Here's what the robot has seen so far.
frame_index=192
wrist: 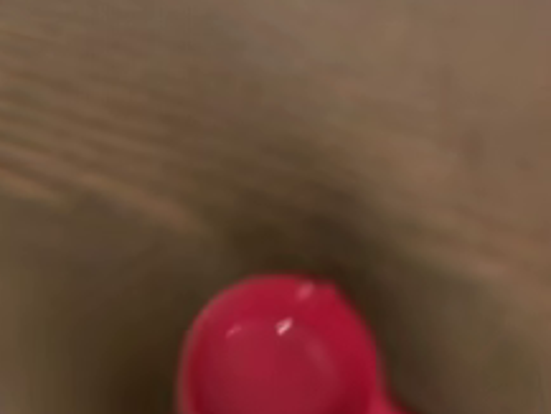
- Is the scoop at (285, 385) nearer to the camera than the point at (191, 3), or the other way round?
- It's the scoop at (285, 385).
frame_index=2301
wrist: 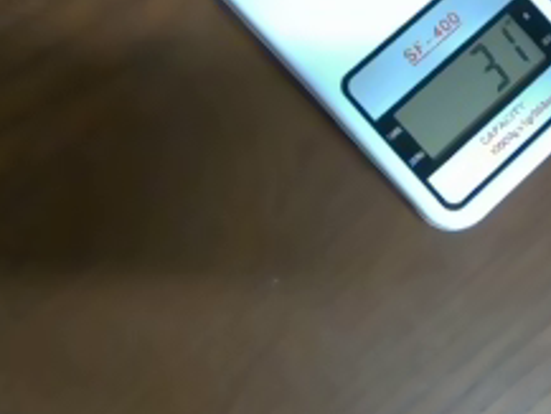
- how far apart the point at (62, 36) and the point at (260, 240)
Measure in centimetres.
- Estimated: 9.9 centimetres.
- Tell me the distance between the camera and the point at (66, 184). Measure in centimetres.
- Depth: 28.4 centimetres.
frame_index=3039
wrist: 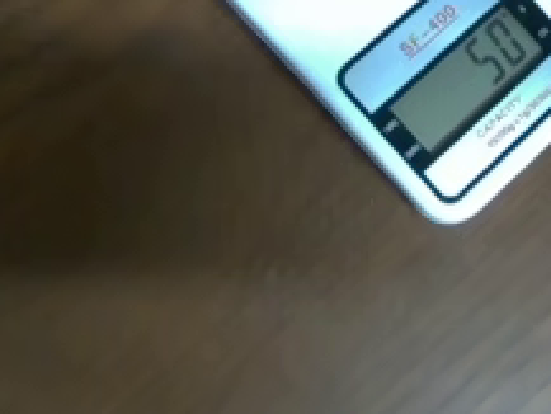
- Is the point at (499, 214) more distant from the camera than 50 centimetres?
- no
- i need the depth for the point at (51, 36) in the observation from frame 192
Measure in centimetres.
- 36.5 centimetres from the camera.
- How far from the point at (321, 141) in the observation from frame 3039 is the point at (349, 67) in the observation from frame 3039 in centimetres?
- It's about 3.0 centimetres.
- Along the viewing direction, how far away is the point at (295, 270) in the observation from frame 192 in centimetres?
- Close to 32.0 centimetres.
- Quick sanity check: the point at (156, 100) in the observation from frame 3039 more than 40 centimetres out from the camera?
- no
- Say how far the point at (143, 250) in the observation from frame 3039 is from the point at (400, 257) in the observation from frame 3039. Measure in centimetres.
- It's about 8.3 centimetres.
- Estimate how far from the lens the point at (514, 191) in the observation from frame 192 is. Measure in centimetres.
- Its depth is about 35.0 centimetres.
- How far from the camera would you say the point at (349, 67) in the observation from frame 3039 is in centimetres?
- About 25.7 centimetres.
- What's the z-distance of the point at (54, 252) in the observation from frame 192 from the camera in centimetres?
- Maybe 31.4 centimetres.
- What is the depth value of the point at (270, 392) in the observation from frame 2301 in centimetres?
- Around 26.8 centimetres.
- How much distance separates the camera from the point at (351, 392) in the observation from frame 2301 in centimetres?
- Estimated at 26.6 centimetres.
